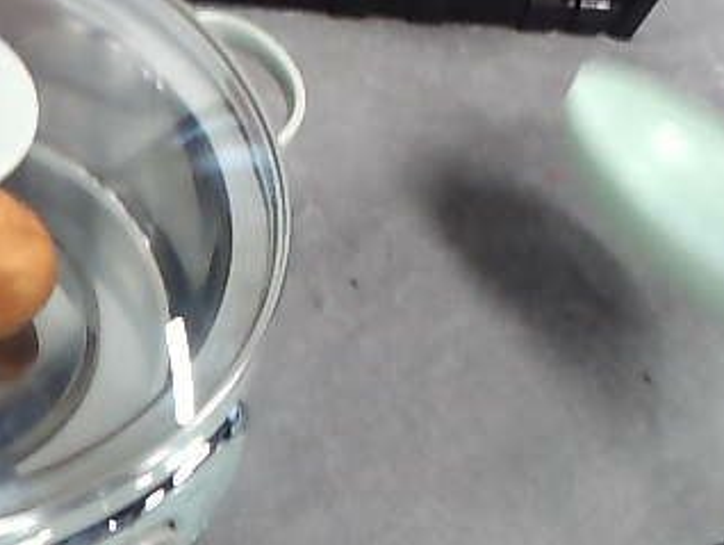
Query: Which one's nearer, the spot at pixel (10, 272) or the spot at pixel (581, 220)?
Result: the spot at pixel (10, 272)
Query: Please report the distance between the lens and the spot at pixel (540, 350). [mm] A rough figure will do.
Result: 540 millimetres
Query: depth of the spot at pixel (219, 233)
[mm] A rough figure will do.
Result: 375 millimetres
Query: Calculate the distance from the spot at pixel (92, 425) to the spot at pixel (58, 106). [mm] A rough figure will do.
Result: 131 millimetres
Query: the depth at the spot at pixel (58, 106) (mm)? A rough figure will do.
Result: 426 millimetres
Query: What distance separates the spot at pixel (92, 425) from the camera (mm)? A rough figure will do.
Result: 403 millimetres
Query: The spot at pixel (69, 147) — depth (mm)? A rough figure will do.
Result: 440 millimetres
